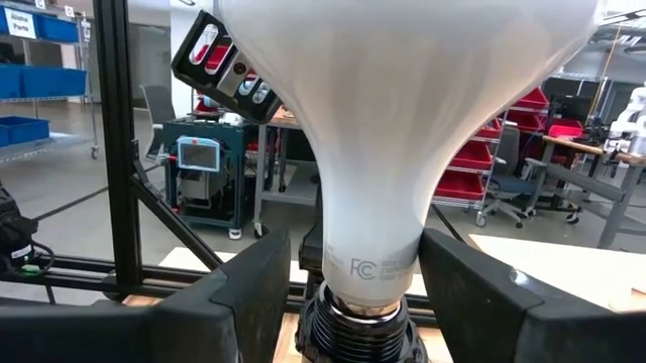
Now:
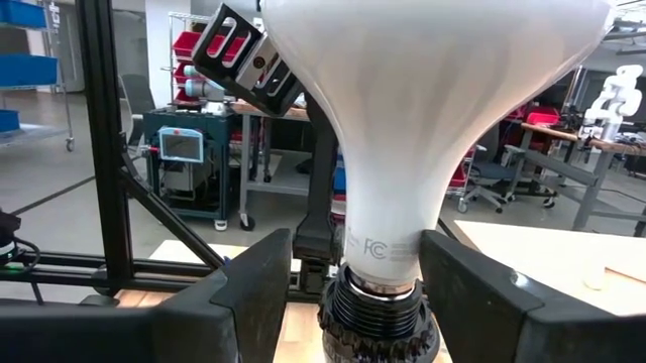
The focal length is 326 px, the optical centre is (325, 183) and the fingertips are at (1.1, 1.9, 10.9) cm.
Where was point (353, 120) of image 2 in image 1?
[326, 126]
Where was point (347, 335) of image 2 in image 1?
[322, 360]
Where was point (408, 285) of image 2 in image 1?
[393, 305]
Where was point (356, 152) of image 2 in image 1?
[331, 160]
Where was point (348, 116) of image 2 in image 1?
[321, 122]
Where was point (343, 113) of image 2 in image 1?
[315, 118]
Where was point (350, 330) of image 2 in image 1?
[326, 355]
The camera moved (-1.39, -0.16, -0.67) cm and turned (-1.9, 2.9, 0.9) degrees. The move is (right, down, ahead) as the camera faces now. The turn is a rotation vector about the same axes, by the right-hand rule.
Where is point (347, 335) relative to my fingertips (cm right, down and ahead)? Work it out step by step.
Match in image 1: (322, 360)
Lens distortion: small
Corrected for the turn = (322, 360) rotated by (1.9, -2.9, -0.9) degrees = (308, 347)
Shift in x = 308 - 347 = -39 px
Pixels from centre = 308 - 325 = -17 px
Depth = (focal length × move right - pixels from centre × move ahead) / shift = (326 × (-1.39) - (-17) × (-0.67)) / (-39) = (-453.14 - 11.39) / (-39) = -464.53 / (-39) = 11.9 cm
Right of the camera = (x - centre x) × depth / focal length = (347 - 325) × 11.9 / 326 = 0.8 cm
Down from the camera = (y - centre y) × depth / focal length = (335 - 183) × 11.9 / 326 = 5.5 cm
Offset = (right, down, depth) - fingertips = (0.8, 5.5, 11.9) - (1.1, 1.9, 10.9) = (-0.3, 3.6, 1.0) cm
Between the fingers? no
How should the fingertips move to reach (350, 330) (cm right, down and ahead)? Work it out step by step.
Match in image 1: (326, 355)
Lens distortion: small
Corrected for the turn = (326, 355) rotated by (1.9, -2.9, -0.9) degrees = (312, 342)
Shift in x = 312 - 350 = -38 px
Pixels from centre = 312 - 325 = -13 px
Depth = (focal length × move right - pixels from centre × move ahead) / shift = (326 × (-1.39) - (-13) × (-0.67)) / (-38) = (-453.14 - 8.71) / (-38) = -461.85 / (-38) = 12.2 cm
Right of the camera = (x - centre x) × depth / focal length = (350 - 325) × 12.2 / 326 = 0.9 cm
Down from the camera = (y - centre y) × depth / focal length = (330 - 183) × 12.2 / 326 = 5.5 cm
Offset = (right, down, depth) - fingertips = (0.9, 5.5, 12.2) - (1.1, 1.9, 10.9) = (-0.2, 3.6, 1.3) cm
Between the fingers? no
